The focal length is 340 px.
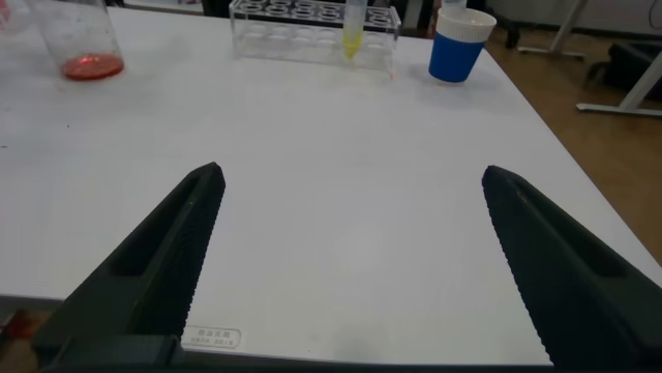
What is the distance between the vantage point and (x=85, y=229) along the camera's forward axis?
259 mm

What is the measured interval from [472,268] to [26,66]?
580mm

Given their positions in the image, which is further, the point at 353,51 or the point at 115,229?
the point at 353,51

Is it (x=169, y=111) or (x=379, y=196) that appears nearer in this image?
(x=379, y=196)

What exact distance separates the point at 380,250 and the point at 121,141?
280mm

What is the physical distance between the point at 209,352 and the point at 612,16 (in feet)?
14.205

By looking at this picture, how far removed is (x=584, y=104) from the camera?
2032 millimetres

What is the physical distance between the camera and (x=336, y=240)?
0.273m

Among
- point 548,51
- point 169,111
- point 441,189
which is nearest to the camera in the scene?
point 441,189

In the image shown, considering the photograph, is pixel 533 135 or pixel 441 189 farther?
pixel 533 135

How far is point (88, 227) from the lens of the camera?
0.854 ft

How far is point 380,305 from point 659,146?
2.393 m

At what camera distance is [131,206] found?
11.02 inches

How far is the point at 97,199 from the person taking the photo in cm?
28.2

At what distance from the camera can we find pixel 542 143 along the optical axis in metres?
0.405

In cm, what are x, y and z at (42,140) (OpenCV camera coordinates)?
(-28.5, -5.0, 33.1)

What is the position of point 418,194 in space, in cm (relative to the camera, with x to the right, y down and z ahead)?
(8.6, 0.4, 32.1)

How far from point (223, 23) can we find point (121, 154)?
15.08 inches

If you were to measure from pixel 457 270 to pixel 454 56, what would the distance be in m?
0.328

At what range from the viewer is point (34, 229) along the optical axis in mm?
255

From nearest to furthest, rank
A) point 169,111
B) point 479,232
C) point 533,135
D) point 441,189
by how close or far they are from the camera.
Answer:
1. point 479,232
2. point 441,189
3. point 169,111
4. point 533,135

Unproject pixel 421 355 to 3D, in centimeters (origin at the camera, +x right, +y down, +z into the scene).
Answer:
(5.9, 10.5, 21.2)

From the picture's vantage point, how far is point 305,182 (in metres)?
0.320
